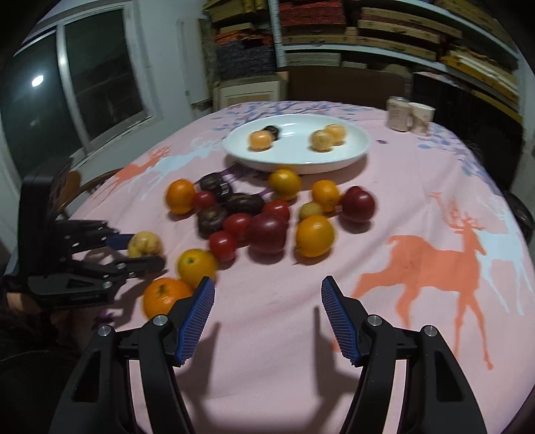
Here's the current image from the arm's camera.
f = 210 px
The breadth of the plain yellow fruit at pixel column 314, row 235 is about 35 mm.
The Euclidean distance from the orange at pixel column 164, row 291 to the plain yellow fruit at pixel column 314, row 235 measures 130 mm.
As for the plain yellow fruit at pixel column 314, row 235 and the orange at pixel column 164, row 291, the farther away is the plain yellow fruit.
